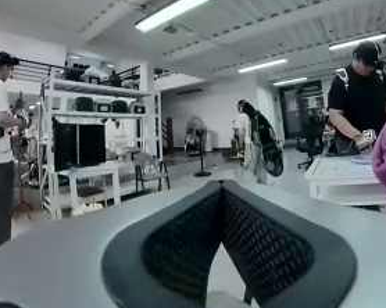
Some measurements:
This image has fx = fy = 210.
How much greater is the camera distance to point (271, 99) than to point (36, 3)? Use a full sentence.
Relative to the camera, point (271, 99) is deeper than point (36, 3) by 3.11 m.
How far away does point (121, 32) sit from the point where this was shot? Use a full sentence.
From the look of it, point (121, 32) is 3.25 m from the camera.
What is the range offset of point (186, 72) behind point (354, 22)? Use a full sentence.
Point (186, 72) is farther from the camera than point (354, 22) by 2.09 m.
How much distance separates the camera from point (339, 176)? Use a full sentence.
In camera coordinates, point (339, 176) has a depth of 1.19 m.
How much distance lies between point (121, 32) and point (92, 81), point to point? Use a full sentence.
The distance from point (121, 32) to point (92, 81) is 1.06 m.
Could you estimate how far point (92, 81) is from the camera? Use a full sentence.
From the look of it, point (92, 81) is 3.06 m from the camera.
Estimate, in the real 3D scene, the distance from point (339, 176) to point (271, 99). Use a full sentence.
The segment joining point (339, 176) and point (271, 99) has a length of 4.51 m.
